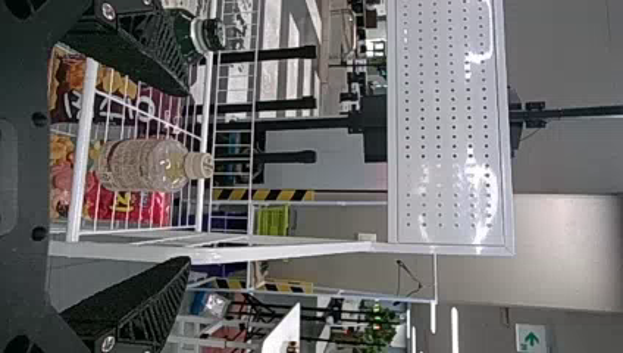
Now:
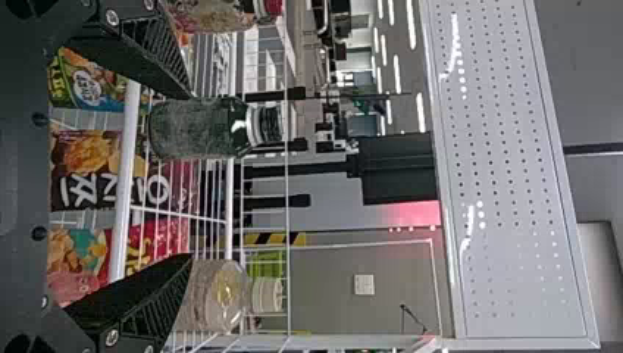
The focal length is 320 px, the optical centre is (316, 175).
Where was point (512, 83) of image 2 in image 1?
[466, 16]
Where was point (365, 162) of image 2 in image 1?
[366, 119]
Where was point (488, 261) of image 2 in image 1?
[424, 178]
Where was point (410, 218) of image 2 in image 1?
hidden
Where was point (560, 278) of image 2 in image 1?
[488, 196]
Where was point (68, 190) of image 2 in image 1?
[70, 104]
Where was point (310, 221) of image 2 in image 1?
[316, 178]
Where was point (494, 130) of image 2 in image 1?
[444, 61]
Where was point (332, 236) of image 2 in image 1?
[339, 195]
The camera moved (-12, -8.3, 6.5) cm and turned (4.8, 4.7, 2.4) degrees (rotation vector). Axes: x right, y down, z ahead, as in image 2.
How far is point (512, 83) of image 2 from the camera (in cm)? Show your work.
In image 1: (466, 16)
Lens distortion: small
Without the rotation = (466, 16) rotated by (-4.8, -4.7, -2.4) degrees = (425, 48)
Disparity in x = 425 − 512 = -87 px
Pixels from centre = 425 − 316 = 109 px
Depth = (focal length × move right − pixels from centre × move ahead) ÷ disparity = (320 × (-12) − 109 × 6.5) ÷ (-87) = (-3840 − 708.5) ÷ (-87) = -4548.5 ÷ (-87) = 52.3 cm
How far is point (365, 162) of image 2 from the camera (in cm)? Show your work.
In image 1: (366, 119)
Lens distortion: small
Without the rotation = (366, 119) rotated by (-4.8, -4.7, -2.4) degrees = (337, 145)
Disparity in x = 337 − 365 = -28 px
Pixels from centre = 337 − 316 = 21 px
Depth = (focal length × move right − pixels from centre × move ahead) ÷ disparity = (320 × (-12) − 21 × 6.5) ÷ (-28) = (-3840 − 136.5) ÷ (-28) = -3976.5 ÷ (-28) = 142.0 cm
